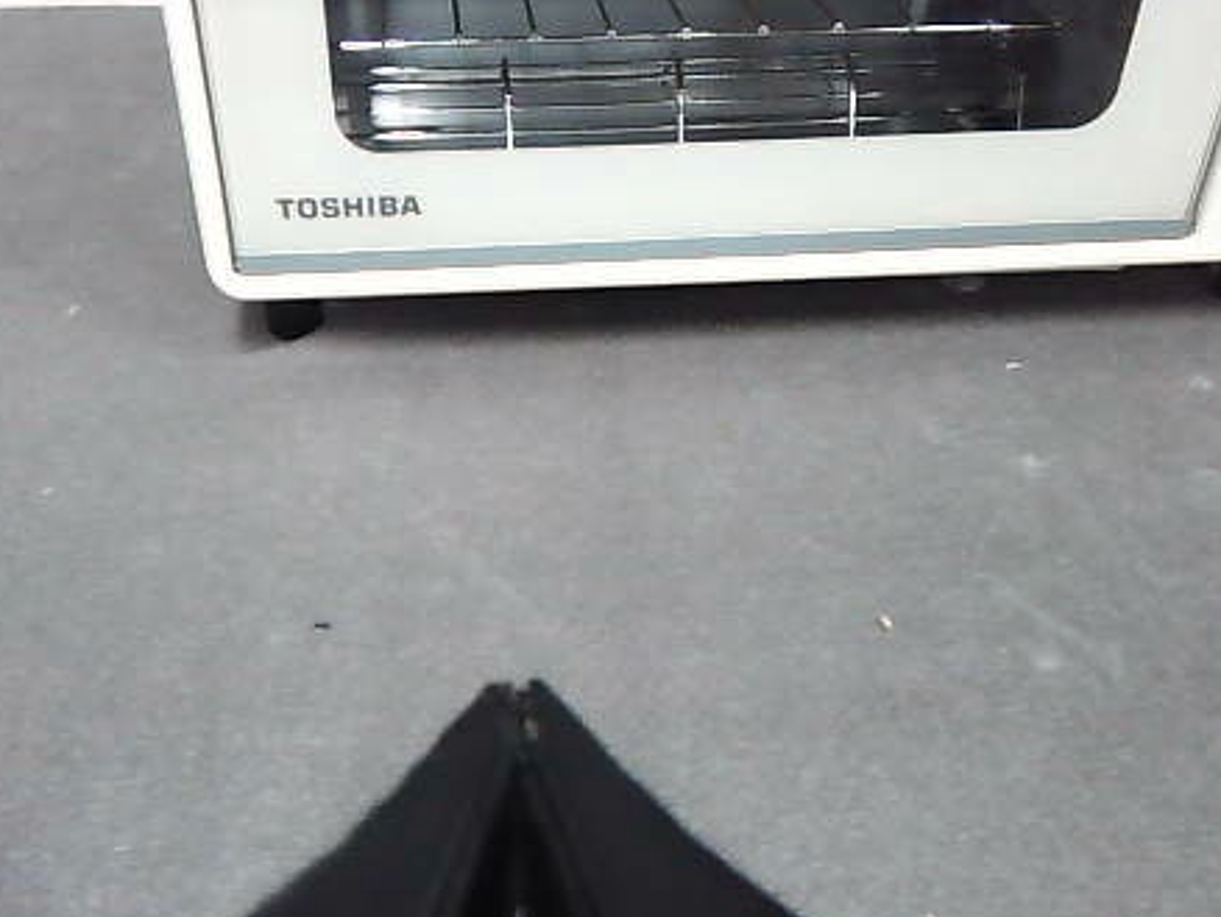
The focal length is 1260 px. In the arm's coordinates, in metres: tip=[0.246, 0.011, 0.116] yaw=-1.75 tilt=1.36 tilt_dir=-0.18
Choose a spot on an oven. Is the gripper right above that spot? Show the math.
Oven: at (717, 218)
Going straight down, the gripper lands: below the picture
Offset right in the picture ≈ 0.059 m
Offset up in the picture ≈ 0.269 m
Picture right, in the arm's axes = (cos(yaw), sin(yaw)) = (cos(-1.75), sin(-1.75)) = (-0.178, -0.984)
Picture up, in the arm's axes = (-sin(yaw), cos(yaw)) = (0.984, -0.178)
Move = offset right × picture right + offset up × picture up = 0.059 × (-0.178, -0.984) + 0.269 × (0.984, -0.178) = (0.254, -0.106) m
Goal = tip + move = (0.246, 0.011) + (0.254, -0.106) = (0.500, -0.095) m
Distance to move = √(0.254² + (-0.106)²) = 0.275 m
Lined up (within 0.02 m)? 0.275 ≥ 0.02, so no
